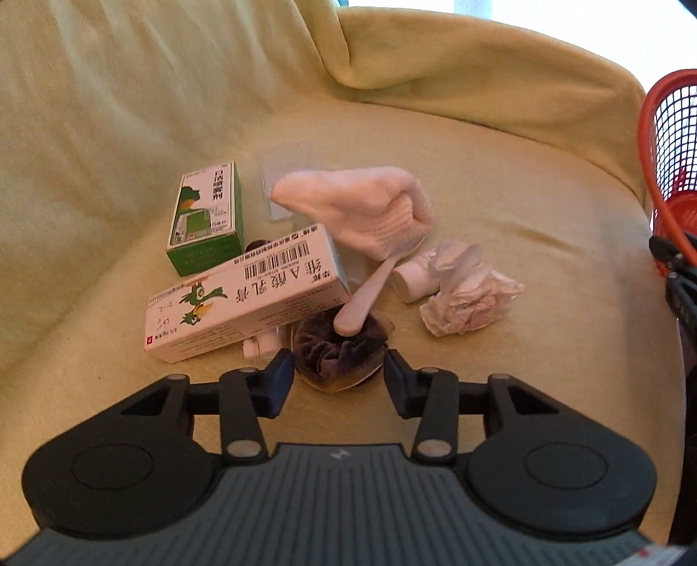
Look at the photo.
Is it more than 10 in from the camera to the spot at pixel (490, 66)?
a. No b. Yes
b

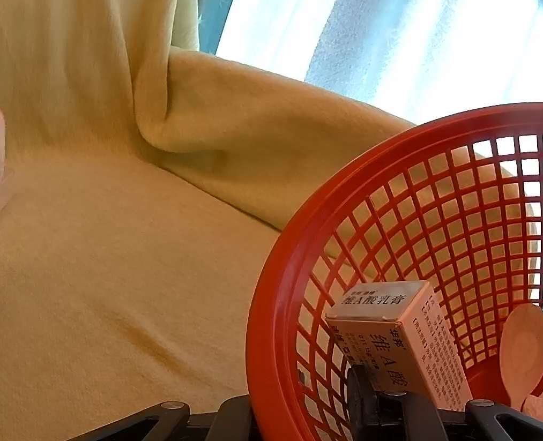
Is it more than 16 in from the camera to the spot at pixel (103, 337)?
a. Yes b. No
b

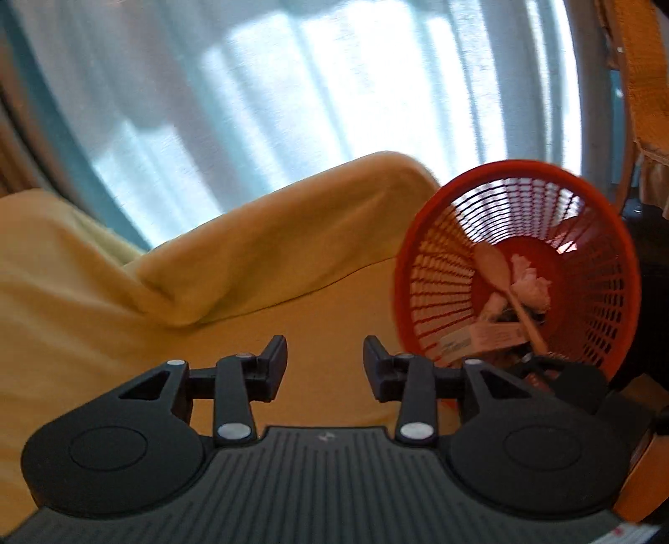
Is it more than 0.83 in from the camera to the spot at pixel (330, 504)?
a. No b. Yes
b

